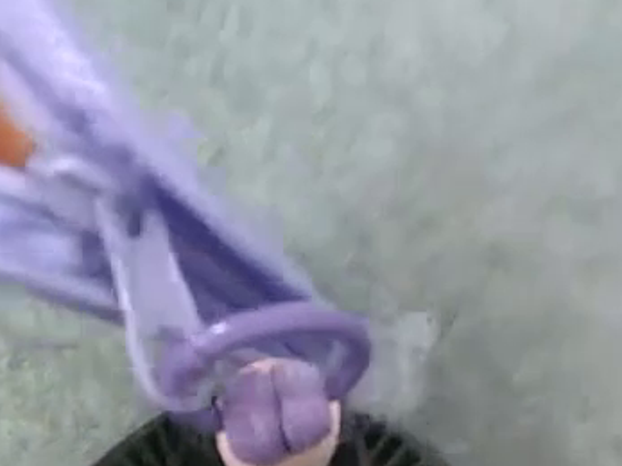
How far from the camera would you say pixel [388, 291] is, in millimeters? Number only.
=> 292
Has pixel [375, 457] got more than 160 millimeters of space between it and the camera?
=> No.
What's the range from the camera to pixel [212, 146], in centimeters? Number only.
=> 34.2
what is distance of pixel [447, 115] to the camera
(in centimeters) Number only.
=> 34.6
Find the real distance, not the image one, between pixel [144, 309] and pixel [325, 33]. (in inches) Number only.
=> 11.6
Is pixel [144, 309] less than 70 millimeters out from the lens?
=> No.
